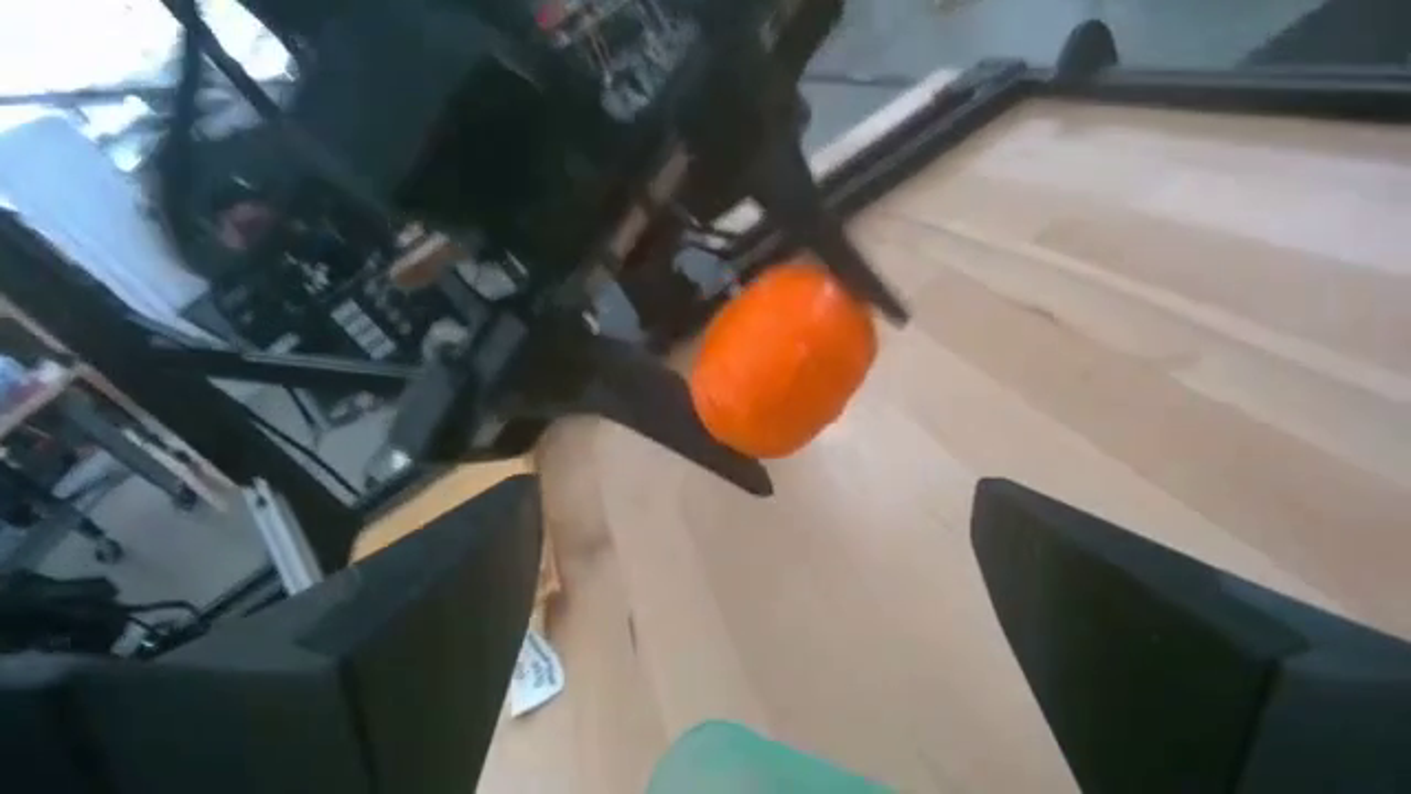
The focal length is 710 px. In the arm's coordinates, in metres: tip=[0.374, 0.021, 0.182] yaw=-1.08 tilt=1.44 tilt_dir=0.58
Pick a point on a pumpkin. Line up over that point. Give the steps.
Pumpkin: pixel (785, 360)
Going straight down, the gripper lands: below the picture
Error right in the picture ≈ 0.002 m
Error up in the picture ≈ 0.076 m
Picture right, in the arm's axes = (cos(yaw), sin(yaw)) = (cos(-1.08), sin(-1.08)) = (0.471, -0.882)
Picture up, in the arm's axes = (-sin(yaw), cos(yaw)) = (0.882, 0.471)
Move = error right × picture right + error up × picture up = 0.002 × (0.471, -0.882) + 0.076 × (0.882, 0.471) = (0.068, 0.034) m
Target = tip + move = (0.374, 0.021) + (0.068, 0.034) = (0.442, 0.055) m
Length of the move = √(0.068² + 0.034²) = 0.076 m
Lined up before moving (within 0.02 m)? 0.076 ≥ 0.02, so no
